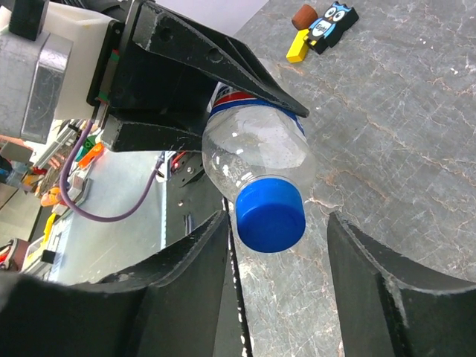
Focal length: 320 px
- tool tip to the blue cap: 2 cm
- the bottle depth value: 16 cm
